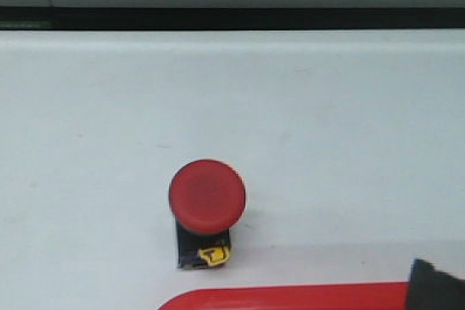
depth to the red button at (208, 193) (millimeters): 283
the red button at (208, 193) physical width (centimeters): 4
